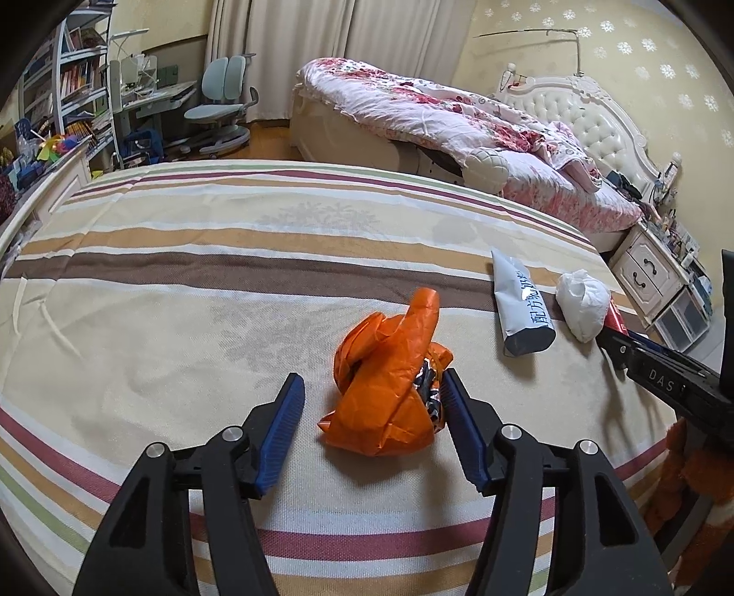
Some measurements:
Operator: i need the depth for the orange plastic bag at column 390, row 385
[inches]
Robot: 3.6 inches
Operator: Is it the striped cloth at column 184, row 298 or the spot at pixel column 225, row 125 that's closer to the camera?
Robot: the striped cloth at column 184, row 298
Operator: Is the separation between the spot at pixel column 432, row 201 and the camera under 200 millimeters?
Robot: no
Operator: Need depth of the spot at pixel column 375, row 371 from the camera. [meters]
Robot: 0.097 meters
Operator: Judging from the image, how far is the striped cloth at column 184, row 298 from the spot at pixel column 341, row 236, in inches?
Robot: 4.5 inches
